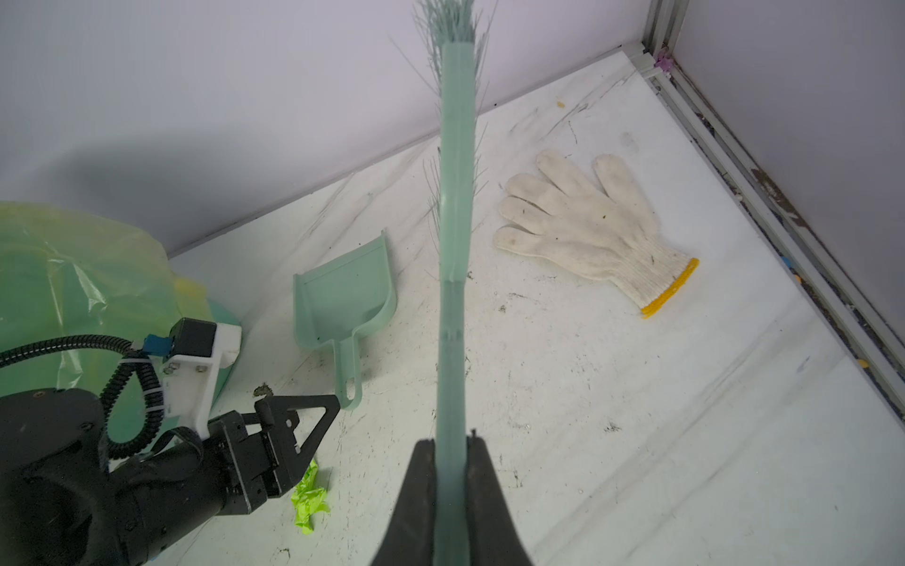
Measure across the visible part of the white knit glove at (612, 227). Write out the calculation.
Actual size ~ 21.4 cm
Opposite edges: (510, 179), (695, 267)
Apparent size = sqrt((695 - 510)**2 + (267 - 179)**2) = 205 px
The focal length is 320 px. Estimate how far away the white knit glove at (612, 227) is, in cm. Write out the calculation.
Distance from the camera = focal length * actual size / apparent size = 320 * 21.4 / 205 = 33.4 cm
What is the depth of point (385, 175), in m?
0.480
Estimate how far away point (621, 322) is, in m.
0.317
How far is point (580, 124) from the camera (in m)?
0.410
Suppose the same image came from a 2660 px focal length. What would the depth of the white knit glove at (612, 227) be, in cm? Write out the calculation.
Distance from the camera = focal length * actual size / apparent size = 2660 * 21.4 / 205 = 277.7 cm
